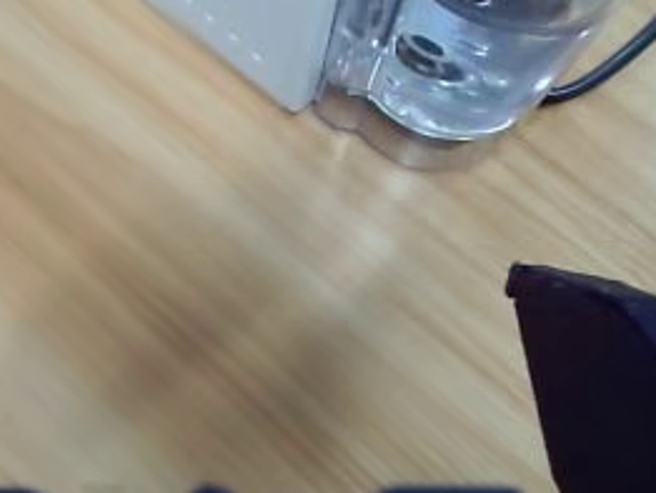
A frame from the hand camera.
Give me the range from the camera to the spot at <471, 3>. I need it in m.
I'd say 0.215 m.
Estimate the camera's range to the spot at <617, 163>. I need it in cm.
31.0 cm or so.
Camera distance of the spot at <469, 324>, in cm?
I'd say 27.9 cm.
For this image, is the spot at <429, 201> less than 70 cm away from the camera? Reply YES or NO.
YES
